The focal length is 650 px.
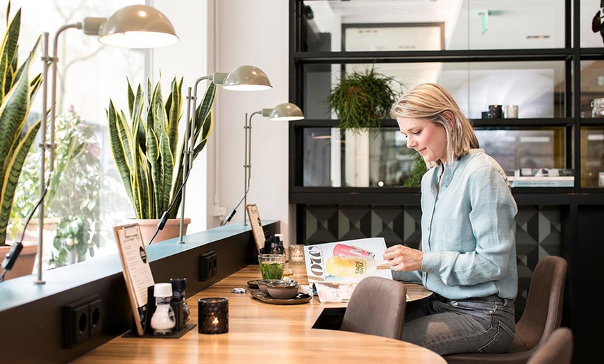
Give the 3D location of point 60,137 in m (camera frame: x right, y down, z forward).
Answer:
(-1.28, -0.23, 3.42)

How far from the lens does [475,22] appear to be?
4473 mm

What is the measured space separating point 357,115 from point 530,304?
2120mm

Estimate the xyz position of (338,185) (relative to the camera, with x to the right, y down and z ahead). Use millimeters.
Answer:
(257, 27, 4562)

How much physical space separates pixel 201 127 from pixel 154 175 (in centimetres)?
38

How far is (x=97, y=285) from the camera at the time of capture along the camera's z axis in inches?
63.6

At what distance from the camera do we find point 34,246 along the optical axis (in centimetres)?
244

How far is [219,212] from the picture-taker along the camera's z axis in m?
4.48

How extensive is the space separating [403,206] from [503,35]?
1363 mm

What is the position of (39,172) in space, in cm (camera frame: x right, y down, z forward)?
(-129, -5, 317)

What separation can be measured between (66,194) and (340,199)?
1.83 meters

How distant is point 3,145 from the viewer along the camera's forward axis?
2348 millimetres

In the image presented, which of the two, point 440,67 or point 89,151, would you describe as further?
point 440,67

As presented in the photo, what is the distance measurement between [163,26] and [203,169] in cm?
269

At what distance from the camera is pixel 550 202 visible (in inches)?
169

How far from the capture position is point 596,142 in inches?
174

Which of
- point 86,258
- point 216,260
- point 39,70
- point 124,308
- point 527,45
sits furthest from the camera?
point 527,45

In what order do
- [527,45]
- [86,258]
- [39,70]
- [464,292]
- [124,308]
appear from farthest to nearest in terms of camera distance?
[527,45] > [86,258] > [39,70] > [464,292] > [124,308]

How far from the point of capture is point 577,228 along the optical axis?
4.35m

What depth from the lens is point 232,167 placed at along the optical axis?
4.56 meters

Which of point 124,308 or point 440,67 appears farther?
point 440,67

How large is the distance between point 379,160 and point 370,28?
942 millimetres

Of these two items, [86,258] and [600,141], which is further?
[600,141]
